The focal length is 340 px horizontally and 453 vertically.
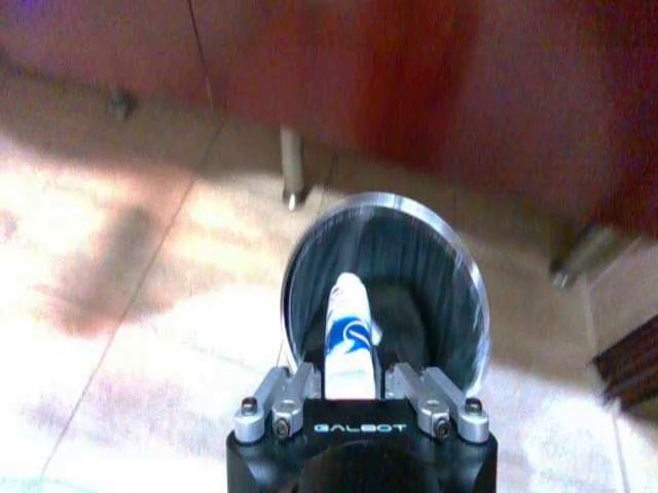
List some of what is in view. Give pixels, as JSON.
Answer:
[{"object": "small white tube", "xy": [346, 340]}, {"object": "trash bin", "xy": [451, 269]}]

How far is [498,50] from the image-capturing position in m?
0.423

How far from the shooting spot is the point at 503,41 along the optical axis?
1.362ft

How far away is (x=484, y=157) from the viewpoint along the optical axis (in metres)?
0.523

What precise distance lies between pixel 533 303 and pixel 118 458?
2.611ft

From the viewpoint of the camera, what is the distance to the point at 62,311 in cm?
62.8

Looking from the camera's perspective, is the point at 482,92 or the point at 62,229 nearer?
the point at 482,92

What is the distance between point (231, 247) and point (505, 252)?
604 mm

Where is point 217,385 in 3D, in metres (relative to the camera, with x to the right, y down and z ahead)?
(-0.204, 0.177, 0.589)

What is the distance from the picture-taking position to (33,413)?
55.0 centimetres

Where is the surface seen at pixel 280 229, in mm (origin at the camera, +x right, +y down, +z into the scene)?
(-116, -39, 739)

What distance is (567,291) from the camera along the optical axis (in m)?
0.709

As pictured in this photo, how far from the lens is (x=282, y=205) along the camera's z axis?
0.768 metres

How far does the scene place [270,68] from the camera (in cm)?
52.6

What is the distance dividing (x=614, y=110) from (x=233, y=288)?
0.645 meters

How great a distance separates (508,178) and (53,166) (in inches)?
38.19

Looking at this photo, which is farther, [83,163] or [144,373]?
[83,163]
